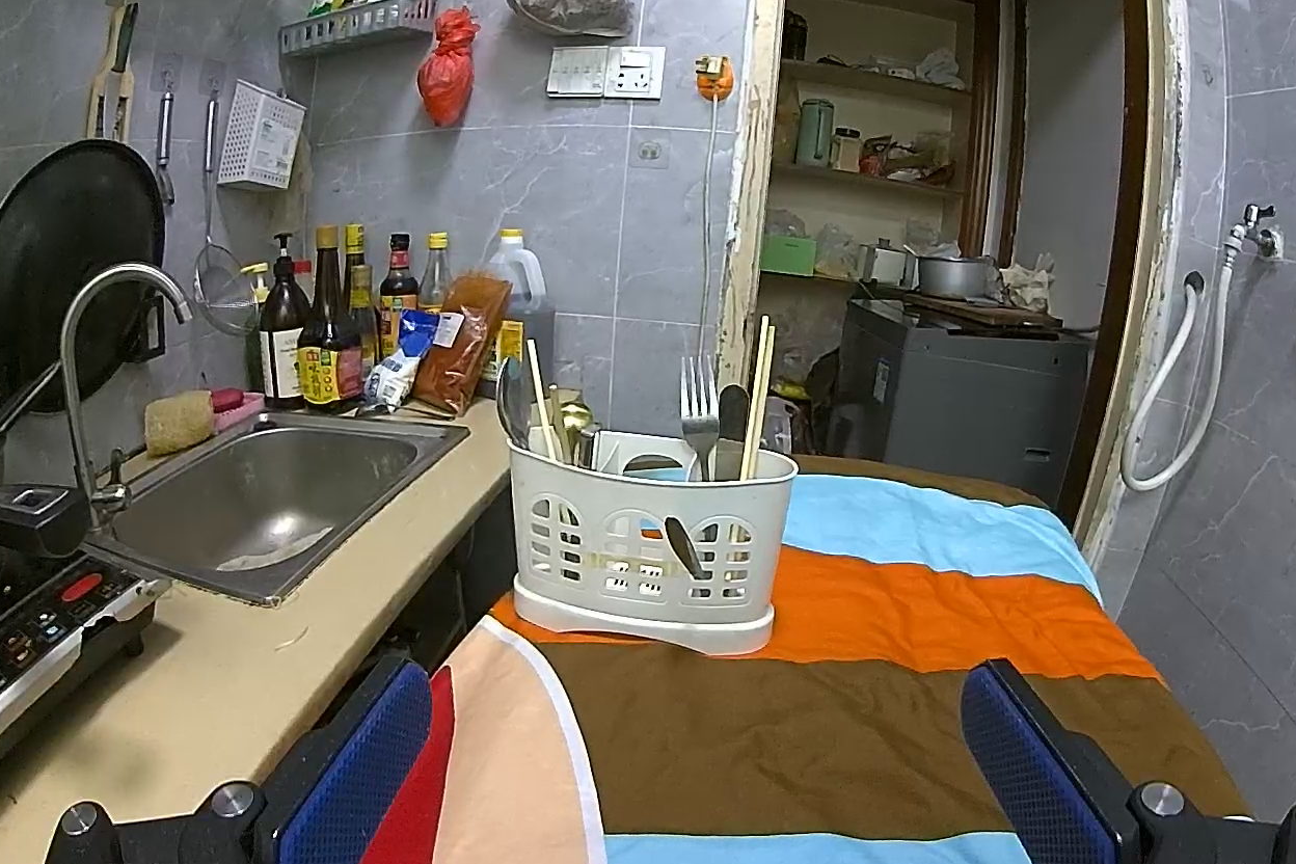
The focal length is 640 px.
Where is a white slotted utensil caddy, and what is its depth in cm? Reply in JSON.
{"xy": [594, 557], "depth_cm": 40.6}
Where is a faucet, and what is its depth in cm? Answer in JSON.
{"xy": [167, 285], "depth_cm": 56.3}
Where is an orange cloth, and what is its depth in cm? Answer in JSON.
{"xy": [917, 618], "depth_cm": 48.1}
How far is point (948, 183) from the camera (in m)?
1.973
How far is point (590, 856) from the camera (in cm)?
26.1
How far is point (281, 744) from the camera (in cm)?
29.0
